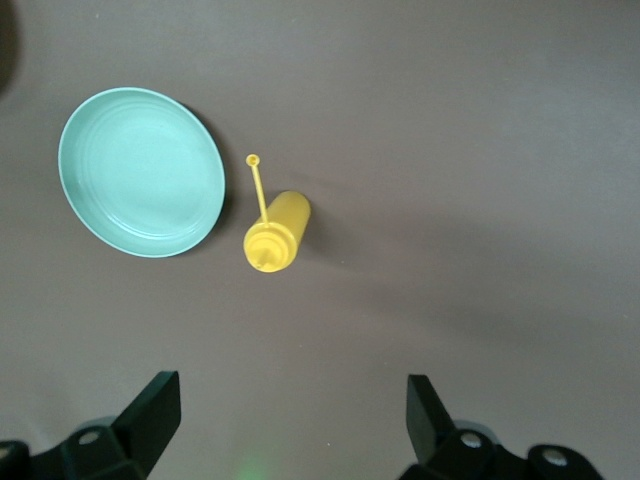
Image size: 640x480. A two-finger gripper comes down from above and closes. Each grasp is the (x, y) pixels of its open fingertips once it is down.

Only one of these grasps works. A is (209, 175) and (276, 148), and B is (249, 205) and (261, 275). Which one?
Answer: B

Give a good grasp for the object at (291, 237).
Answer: [[243, 254], [308, 228]]

